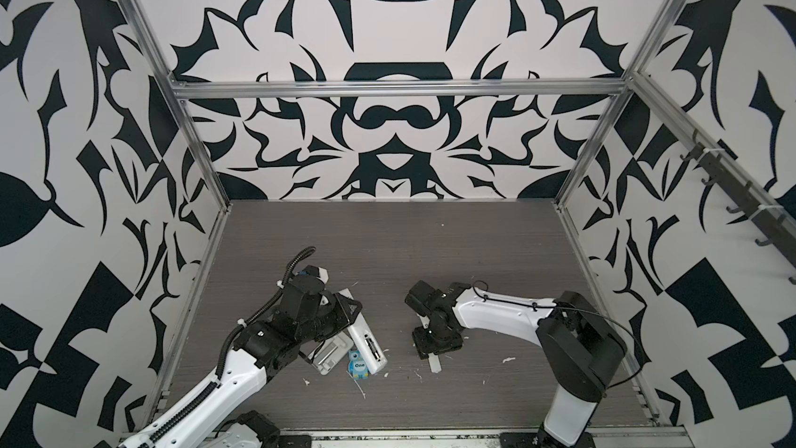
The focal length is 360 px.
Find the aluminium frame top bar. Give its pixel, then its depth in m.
(177, 88), 0.936 m
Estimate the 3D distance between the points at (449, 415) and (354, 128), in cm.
80.3
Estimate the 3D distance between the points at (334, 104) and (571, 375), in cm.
85.7
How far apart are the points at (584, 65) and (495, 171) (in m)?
0.379
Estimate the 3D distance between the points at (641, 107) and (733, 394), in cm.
64.3
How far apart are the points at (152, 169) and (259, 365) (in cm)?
65.7
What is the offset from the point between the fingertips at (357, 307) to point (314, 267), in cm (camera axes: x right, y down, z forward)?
-8.7, -9.0, -4.0
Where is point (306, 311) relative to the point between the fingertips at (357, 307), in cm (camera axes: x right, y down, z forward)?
-7.3, -2.8, -18.7
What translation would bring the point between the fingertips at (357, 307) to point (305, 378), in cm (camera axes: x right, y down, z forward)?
-12.8, 18.5, 6.9
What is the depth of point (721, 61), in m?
0.705
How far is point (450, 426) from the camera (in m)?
0.796
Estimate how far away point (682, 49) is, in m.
0.789
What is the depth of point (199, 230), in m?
1.137
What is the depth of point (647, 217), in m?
0.885
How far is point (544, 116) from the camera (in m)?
1.038
